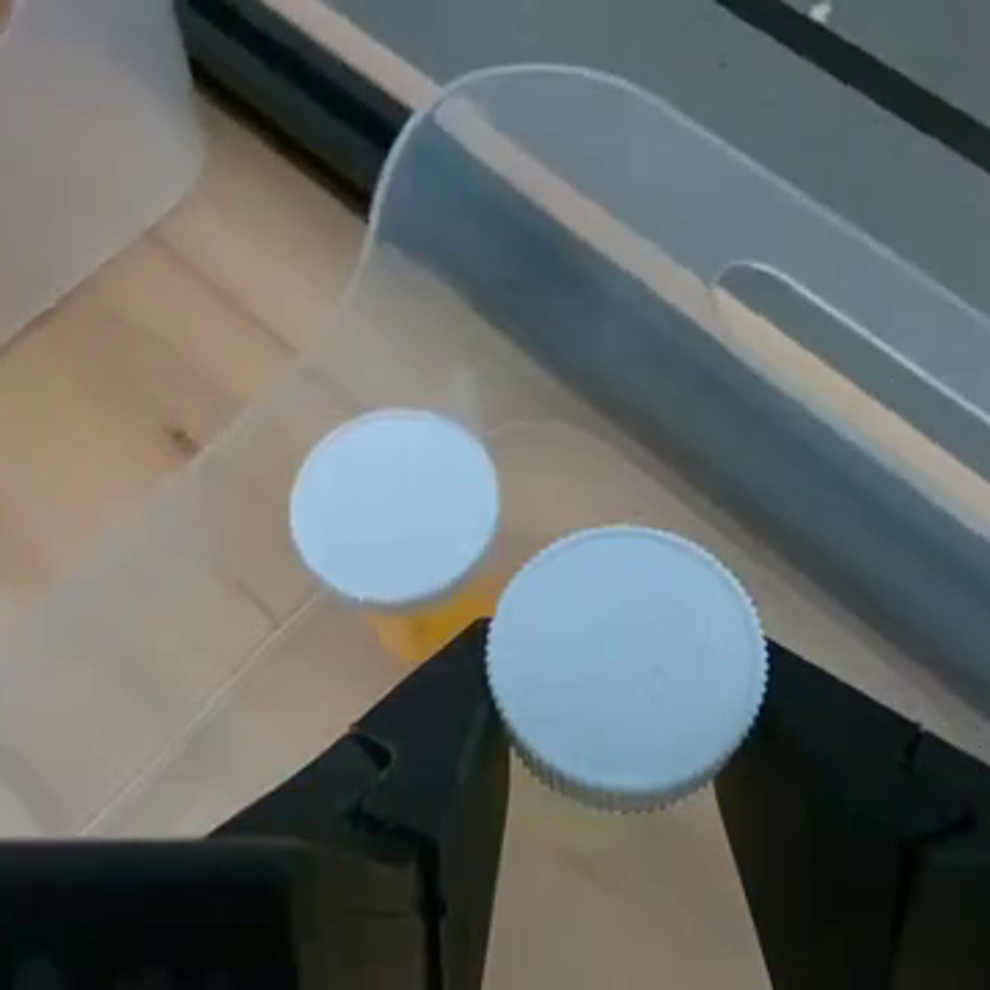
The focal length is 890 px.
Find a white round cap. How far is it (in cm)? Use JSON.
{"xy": [394, 504], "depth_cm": 10.9}
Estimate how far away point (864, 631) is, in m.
0.171
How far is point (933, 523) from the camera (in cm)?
14.7
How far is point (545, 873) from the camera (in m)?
0.158
